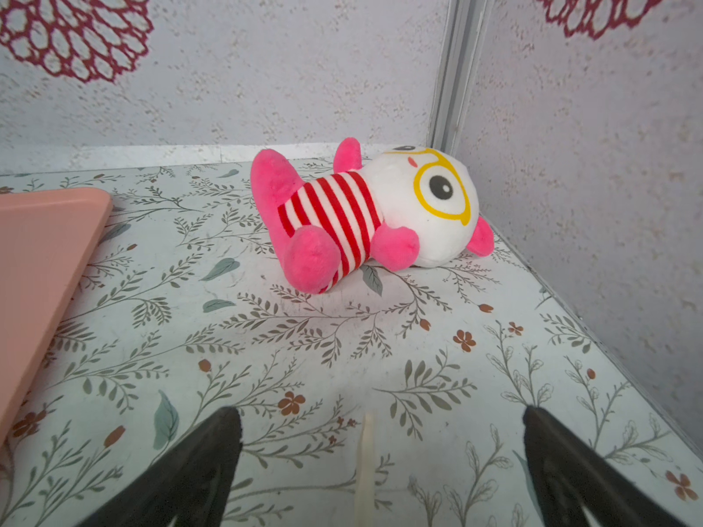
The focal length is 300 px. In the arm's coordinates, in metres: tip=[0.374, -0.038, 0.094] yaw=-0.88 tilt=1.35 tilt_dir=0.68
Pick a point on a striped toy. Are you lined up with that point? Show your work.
Striped toy: pixel (361, 214)
Going straight down, the gripper lands at: (371, 503)
Offset right in the image ≈ -0.013 m
Offset up in the image ≈ 0.154 m
Image right, in the arm's axes = (cos(yaw), sin(yaw)) = (cos(-0.88), sin(-0.88)) = (0.637, -0.771)
Image up, in the arm's axes = (-sin(yaw), cos(yaw)) = (0.771, 0.637)
Move = offset right * image right + offset up * image up = -0.013 * (0.637, -0.771) + 0.154 * (0.771, 0.637) = (0.110, 0.108) m
Goal = tip + move = (0.374, -0.038) + (0.110, 0.108) = (0.484, 0.070) m
Distance to move = sqrt(0.110^2 + 0.108^2) = 0.154 m
Lined up (within 0.02 m)? 0.154 >= 0.02, so no
